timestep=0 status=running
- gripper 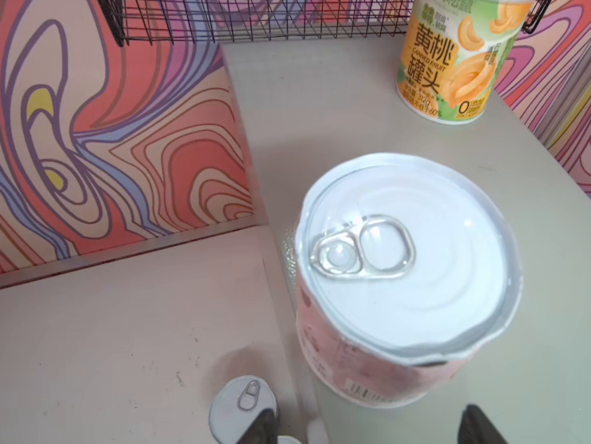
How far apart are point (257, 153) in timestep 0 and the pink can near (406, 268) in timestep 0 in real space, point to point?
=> 14.1 centimetres
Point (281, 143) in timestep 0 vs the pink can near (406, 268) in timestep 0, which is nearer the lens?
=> the pink can near (406, 268) in timestep 0
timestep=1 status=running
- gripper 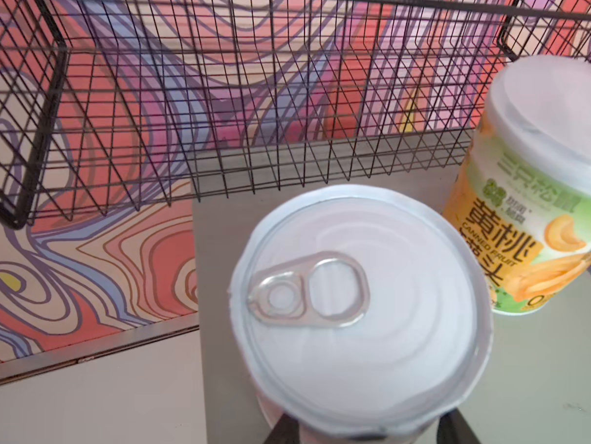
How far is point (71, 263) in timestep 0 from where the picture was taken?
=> 61.1 centimetres
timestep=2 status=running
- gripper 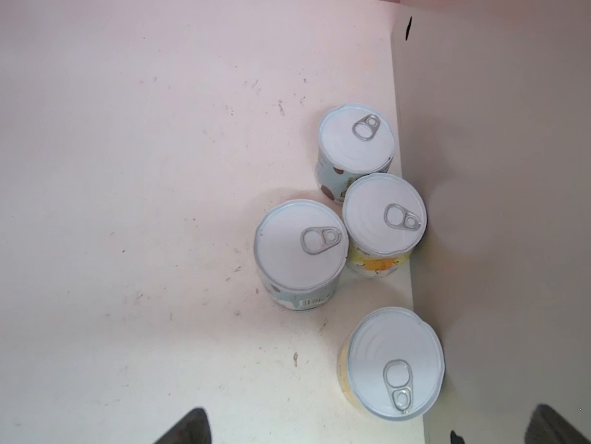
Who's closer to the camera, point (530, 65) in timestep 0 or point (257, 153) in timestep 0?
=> point (257, 153) in timestep 0
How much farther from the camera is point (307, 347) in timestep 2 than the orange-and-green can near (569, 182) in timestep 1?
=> 19.8 centimetres
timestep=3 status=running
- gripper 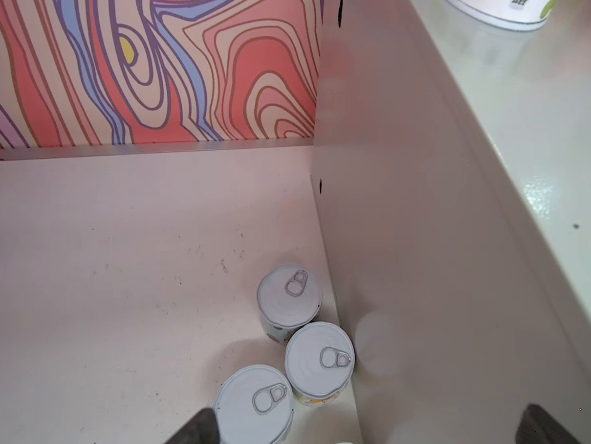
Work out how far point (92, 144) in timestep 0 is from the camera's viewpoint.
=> 49.9 centimetres
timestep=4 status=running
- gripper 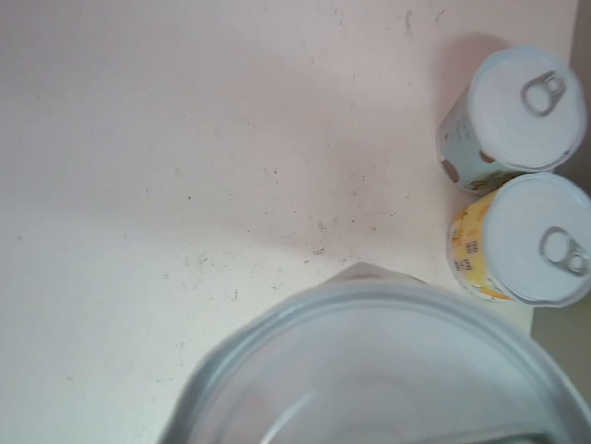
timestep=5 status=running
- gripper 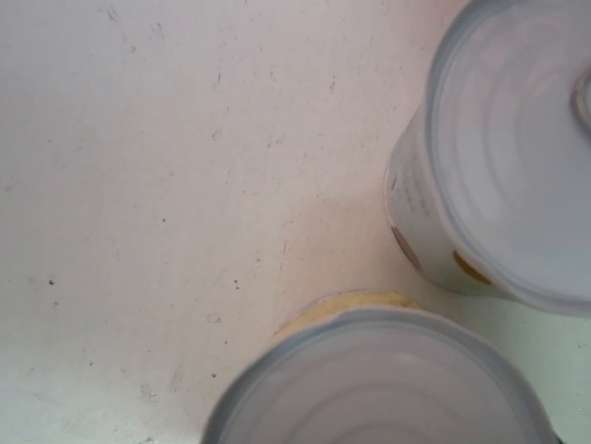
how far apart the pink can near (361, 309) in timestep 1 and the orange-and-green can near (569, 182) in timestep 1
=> 7.9 centimetres
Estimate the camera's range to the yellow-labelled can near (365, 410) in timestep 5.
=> 5.9 centimetres
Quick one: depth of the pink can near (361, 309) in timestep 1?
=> 8.6 centimetres
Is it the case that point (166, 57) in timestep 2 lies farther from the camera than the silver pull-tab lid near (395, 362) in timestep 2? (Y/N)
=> Y
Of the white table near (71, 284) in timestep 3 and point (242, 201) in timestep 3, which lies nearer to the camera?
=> the white table near (71, 284) in timestep 3
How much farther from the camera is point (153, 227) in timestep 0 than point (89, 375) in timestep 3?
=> 21.6 centimetres
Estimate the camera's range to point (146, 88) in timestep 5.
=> 14.4 centimetres
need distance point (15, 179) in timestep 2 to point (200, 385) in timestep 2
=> 24.7 centimetres
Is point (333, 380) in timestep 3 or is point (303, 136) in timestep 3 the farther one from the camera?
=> point (303, 136) in timestep 3
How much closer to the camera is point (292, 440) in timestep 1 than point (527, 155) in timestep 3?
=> 2.5 centimetres
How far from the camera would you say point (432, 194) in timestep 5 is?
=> 6.7 centimetres
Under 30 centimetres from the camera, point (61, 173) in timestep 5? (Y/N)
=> Y
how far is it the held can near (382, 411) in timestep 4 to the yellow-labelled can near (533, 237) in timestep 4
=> 15.4 centimetres
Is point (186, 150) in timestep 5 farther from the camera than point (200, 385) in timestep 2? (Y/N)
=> N
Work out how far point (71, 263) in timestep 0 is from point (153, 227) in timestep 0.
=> 12.8 centimetres
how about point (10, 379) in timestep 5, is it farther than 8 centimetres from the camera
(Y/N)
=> Y
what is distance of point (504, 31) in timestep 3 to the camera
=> 16.0 centimetres
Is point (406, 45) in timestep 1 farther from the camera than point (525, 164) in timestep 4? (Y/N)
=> Y
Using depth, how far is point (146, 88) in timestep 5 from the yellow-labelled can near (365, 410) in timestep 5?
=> 13.6 centimetres
